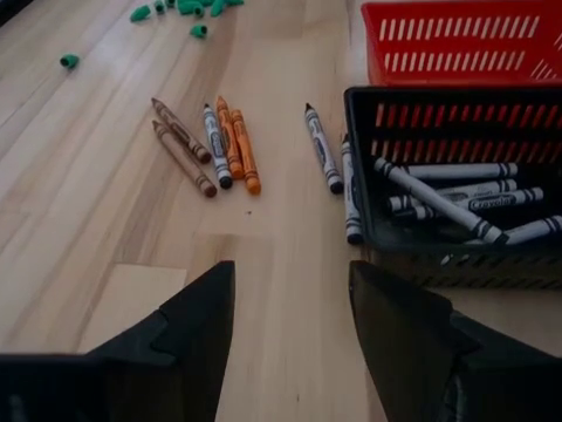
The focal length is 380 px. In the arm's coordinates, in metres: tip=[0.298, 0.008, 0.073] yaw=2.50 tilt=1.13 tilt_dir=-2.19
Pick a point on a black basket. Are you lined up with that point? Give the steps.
Black basket: at (557, 129)
Going straight down, the gripper lands at: (296, 384)
Gap right in the picture ≈ 0.160 m
Gap up in the picture ≈ 0.128 m
Picture right, in the arm's axes = (cos(yaw), sin(yaw)) = (cos(2.50), sin(2.50)) = (-0.801, 0.598)
Picture up, in the arm's axes = (-sin(yaw), cos(yaw)) = (-0.598, -0.801)
Move = gap right · picture right + gap up · picture up = 0.160 · (-0.801, 0.598) + 0.128 · (-0.598, -0.801) = (-0.205, -0.007) m
Target = tip + move = (0.298, 0.008) + (-0.205, -0.007) = (0.093, 0.001) m
Length of the move = √((-0.205)² + (-0.007)²) = 0.205 m
Lined up (within 0.02 m)? 0.205 ≥ 0.02, so no
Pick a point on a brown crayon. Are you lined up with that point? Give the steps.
Brown crayon: at (166, 138)
Going straight down, the gripper lands at: (296, 384)
Gap right in the picture ≈ -0.085 m
Gap up in the picture ≈ 0.166 m
Picture right, in the arm's axes = (cos(yaw), sin(yaw)) = (cos(2.50), sin(2.50)) = (-0.801, 0.598)
Picture up, in the arm's axes = (-sin(yaw), cos(yaw)) = (-0.598, -0.801)
Move = gap right · picture right + gap up · picture up = -0.085 · (-0.801, 0.598) + 0.166 · (-0.598, -0.801) = (-0.031, -0.184) m
Target = tip + move = (0.298, 0.008) + (-0.031, -0.184) = (0.267, -0.176) m
Length of the move = √((-0.031)² + (-0.184)²) = 0.187 m
Lined up (within 0.02 m)? 0.187 ≥ 0.02, so no
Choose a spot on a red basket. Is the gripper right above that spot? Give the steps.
Red basket: at (443, 42)
Going straight down, the gripper lands at: (296, 384)
Gap right in the picture ≈ 0.126 m
Gap up in the picture ≈ 0.239 m
Picture right, in the arm's axes = (cos(yaw), sin(yaw)) = (cos(2.50), sin(2.50)) = (-0.801, 0.598)
Picture up, in the arm's axes = (-sin(yaw), cos(yaw)) = (-0.598, -0.801)
Move = gap right · picture right + gap up · picture up = 0.126 · (-0.801, 0.598) + 0.239 · (-0.598, -0.801) = (-0.244, -0.116) m
Target = tip + move = (0.298, 0.008) + (-0.244, -0.116) = (0.054, -0.108) m
Length of the move = √((-0.244)² + (-0.116)²) = 0.270 m
Lined up (within 0.02 m)? 0.270 ≥ 0.02, so no
